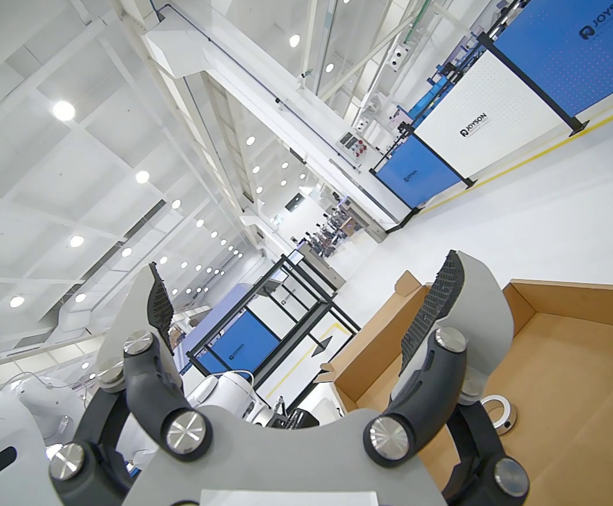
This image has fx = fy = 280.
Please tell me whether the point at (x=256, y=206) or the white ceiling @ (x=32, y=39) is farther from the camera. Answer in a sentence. Looking at the point at (x=256, y=206) and the white ceiling @ (x=32, y=39), the one further back is the point at (x=256, y=206).
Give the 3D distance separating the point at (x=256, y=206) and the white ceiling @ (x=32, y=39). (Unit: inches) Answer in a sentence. The Euclidean distance from the point at (x=256, y=206) to the white ceiling @ (x=32, y=39) measures 171.2 in.
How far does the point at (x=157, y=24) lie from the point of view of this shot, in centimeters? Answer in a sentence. The depth of the point at (x=157, y=24) is 248.3 cm.
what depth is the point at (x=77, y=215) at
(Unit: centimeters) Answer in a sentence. The point at (x=77, y=215) appears at a camera distance of 387.8 cm.
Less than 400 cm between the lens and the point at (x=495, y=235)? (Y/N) Y
